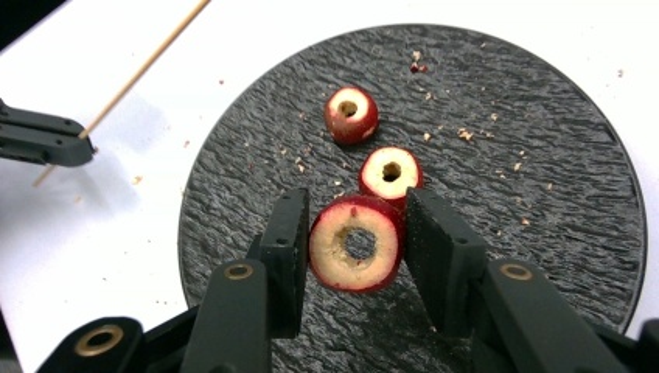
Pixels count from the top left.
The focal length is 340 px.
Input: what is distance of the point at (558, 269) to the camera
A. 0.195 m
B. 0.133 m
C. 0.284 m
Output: B
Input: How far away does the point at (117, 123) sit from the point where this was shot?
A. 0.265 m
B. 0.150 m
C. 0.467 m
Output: A
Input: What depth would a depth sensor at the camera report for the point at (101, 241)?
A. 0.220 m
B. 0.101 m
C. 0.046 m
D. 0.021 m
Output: A
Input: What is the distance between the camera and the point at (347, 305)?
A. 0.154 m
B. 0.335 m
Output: A
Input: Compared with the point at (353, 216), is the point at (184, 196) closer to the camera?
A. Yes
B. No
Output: B
